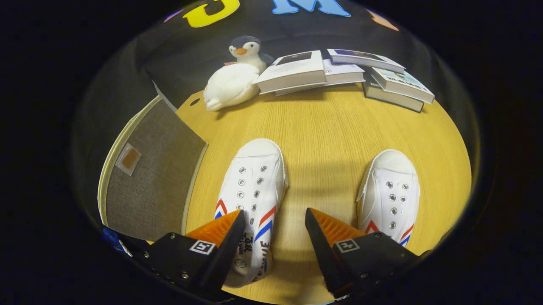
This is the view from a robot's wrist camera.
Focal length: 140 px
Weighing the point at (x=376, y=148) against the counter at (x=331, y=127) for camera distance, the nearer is the point at (x=376, y=148).
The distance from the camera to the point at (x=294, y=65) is 280 millimetres.
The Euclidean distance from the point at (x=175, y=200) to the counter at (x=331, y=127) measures 327 millimetres.
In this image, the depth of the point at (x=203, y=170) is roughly 268 millimetres.
